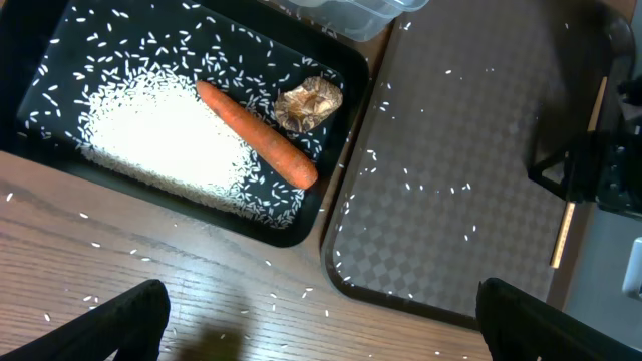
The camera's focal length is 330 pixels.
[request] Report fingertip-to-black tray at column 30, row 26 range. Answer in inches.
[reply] 12.6
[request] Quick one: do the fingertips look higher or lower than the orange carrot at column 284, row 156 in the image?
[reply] lower
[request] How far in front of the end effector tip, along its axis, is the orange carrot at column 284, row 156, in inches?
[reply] 7.8
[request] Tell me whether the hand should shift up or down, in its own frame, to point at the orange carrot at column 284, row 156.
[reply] down
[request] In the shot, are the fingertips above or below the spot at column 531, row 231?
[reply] below
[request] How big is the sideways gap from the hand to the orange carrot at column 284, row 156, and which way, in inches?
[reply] 1.3 left
